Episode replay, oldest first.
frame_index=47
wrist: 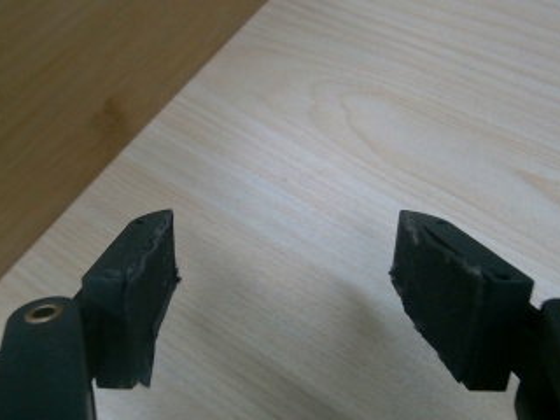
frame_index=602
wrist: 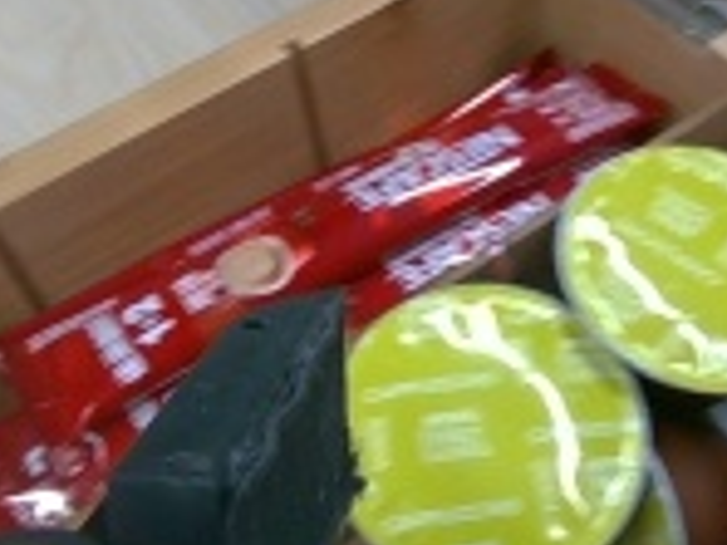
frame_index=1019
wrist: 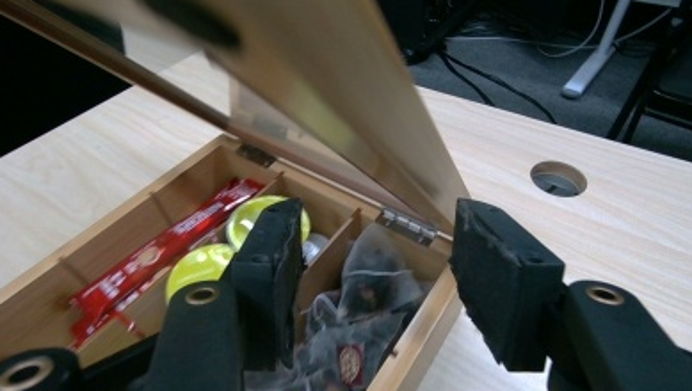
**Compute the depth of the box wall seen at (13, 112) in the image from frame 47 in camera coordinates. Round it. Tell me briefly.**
9 centimetres.

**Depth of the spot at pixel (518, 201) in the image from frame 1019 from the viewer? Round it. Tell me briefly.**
35 centimetres, roughly.

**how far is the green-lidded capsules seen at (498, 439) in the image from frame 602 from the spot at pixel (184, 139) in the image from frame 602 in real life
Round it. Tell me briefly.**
Roughly 10 centimetres in a straight line.

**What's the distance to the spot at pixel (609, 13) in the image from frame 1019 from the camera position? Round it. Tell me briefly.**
Approximately 170 centimetres.

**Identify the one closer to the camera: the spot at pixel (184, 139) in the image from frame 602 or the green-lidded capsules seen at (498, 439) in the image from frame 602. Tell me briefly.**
Should be the green-lidded capsules seen at (498, 439) in the image from frame 602.

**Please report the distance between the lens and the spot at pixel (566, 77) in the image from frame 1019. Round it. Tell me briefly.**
Looks like 166 centimetres.

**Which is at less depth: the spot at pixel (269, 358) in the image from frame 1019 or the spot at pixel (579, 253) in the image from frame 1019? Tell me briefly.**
The spot at pixel (269, 358) in the image from frame 1019.

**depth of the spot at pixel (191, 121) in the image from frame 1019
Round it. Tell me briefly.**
48 centimetres or so.

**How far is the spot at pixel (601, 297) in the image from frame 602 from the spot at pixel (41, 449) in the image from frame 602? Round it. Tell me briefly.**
Roughly 12 centimetres.

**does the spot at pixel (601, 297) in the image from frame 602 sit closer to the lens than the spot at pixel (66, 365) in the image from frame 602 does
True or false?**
True.

